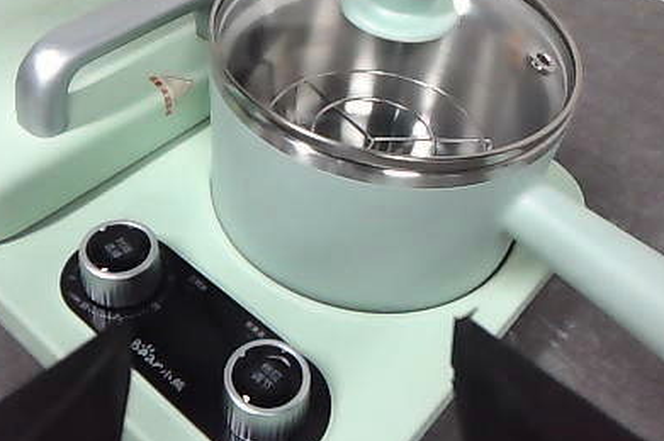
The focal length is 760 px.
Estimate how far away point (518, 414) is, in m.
0.092
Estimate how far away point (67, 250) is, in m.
0.344
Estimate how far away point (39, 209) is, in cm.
34.7
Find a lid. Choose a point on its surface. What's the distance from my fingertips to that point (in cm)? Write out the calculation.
Where the fingertips would meet: pixel (296, 345), depth ≈ 12.3 cm
Lid: pixel (391, 24), depth ≈ 30.3 cm
Ahead = object depth − fingertip depth = 30.3 − 12.3 = 18.0 cm
Right of the fingertips ≈ 3.9 cm
Down from the fingertips ≈ -8.4 cm
Total distance = √(ahead² + right² + down²) = √(18.0² + 3.9² + (-8.4)²) = 20.2 cm
